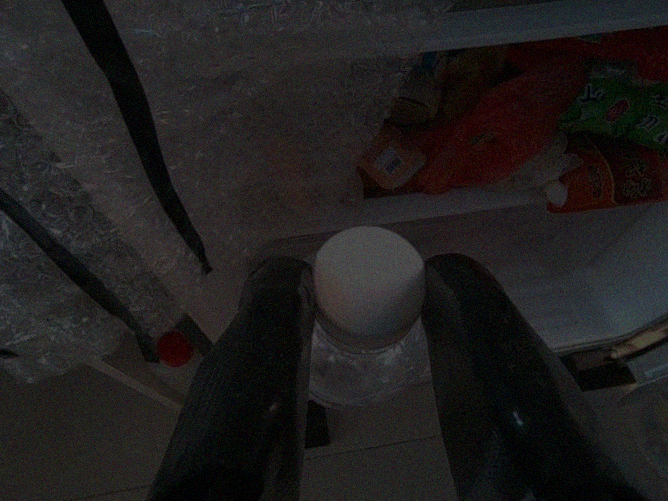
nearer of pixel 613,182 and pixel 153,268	Pixel 153,268.
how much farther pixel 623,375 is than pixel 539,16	38.9 cm.
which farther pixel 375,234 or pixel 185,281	Pixel 185,281.
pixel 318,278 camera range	9.5 cm.
